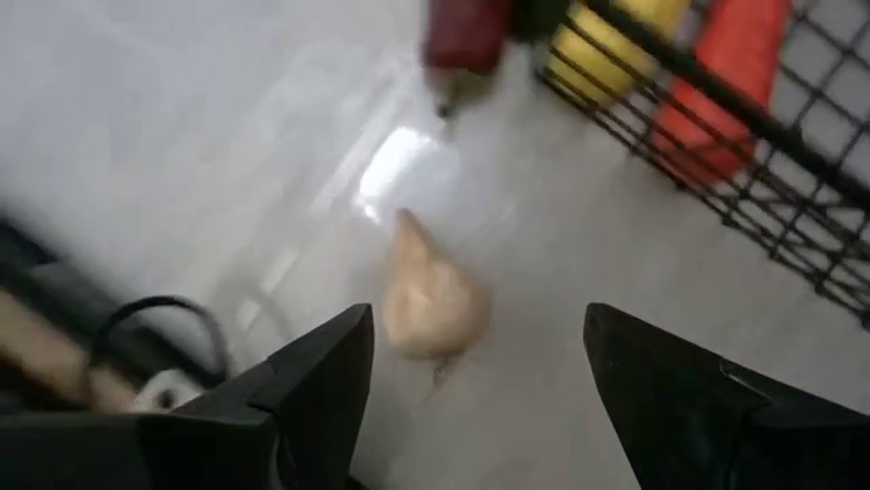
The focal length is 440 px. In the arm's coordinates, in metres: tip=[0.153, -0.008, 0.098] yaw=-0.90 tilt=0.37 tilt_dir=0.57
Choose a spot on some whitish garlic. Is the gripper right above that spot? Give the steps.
Whitish garlic: at (432, 302)
Spot straight below the gripper: (456, 296)
Gap right in the picture: about -0.010 m
Gap up in the picture: about -0.002 m
Picture right, in the arm's axes = (cos(yaw), sin(yaw)) = (cos(-0.90), sin(-0.90)) = (0.622, -0.783)
Picture up, in the arm's axes = (-sin(yaw), cos(yaw)) = (0.783, 0.622)
Move = gap right * picture right + gap up * picture up = -0.010 * (0.622, -0.783) + (-0.002) * (0.783, 0.622) = (-0.008, 0.007) m
New position = tip + move = (0.153, -0.008) + (-0.008, 0.007) = (0.145, -0.001) m
Distance to move = sqrt((-0.008)^2 + 0.007^2) = 0.011 m
Lined up (within 0.02 m)? 0.011 < 0.02, so yes
